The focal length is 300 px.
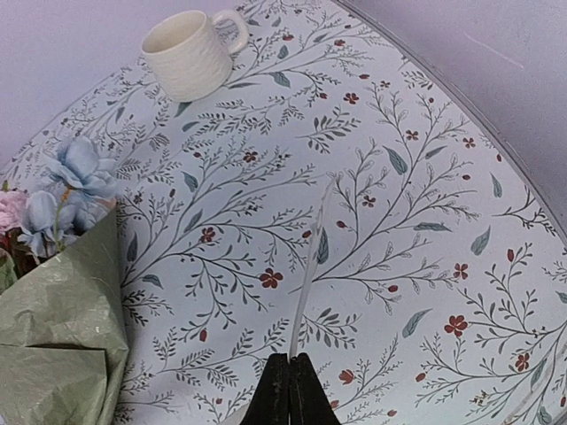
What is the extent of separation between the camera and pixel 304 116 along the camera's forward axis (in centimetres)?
31.1

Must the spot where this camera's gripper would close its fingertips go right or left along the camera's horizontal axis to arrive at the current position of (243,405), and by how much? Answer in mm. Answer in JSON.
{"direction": "left", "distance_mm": 36}

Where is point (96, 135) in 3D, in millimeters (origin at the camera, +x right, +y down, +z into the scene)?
(-282, -113, 381)

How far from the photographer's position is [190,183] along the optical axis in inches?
12.08

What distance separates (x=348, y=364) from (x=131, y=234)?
9.92 inches

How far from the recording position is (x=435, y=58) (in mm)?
355

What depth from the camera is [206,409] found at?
0.710 ft

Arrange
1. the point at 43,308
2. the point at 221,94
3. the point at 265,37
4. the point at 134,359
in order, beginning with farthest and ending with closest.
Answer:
the point at 265,37 → the point at 221,94 → the point at 134,359 → the point at 43,308

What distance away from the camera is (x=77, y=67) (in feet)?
1.294

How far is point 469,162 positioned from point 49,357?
425mm

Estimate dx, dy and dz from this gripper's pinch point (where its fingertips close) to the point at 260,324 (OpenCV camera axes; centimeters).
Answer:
(-2.2, 4.3, 14.5)

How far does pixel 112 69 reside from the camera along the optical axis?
17.11 inches

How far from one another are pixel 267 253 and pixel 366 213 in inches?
3.68

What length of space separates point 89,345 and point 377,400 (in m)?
0.249

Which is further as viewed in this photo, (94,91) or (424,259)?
(94,91)

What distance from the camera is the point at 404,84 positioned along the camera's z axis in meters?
0.305

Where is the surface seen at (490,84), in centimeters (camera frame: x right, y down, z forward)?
(24.8, -15.2, 28.4)

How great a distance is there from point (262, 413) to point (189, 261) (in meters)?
0.229

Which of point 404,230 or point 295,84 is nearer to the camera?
point 404,230

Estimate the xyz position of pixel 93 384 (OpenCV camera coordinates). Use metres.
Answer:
(-0.170, 0.154, 0.199)

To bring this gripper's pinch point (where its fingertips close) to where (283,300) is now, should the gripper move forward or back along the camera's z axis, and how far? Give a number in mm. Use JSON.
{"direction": "forward", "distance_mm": 150}

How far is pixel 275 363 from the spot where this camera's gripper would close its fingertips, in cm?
1.3

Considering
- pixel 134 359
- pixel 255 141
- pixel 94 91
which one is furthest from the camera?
pixel 94 91

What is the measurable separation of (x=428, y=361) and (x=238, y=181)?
23.8cm

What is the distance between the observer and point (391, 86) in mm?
307

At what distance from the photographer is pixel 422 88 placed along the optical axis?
11.77 inches
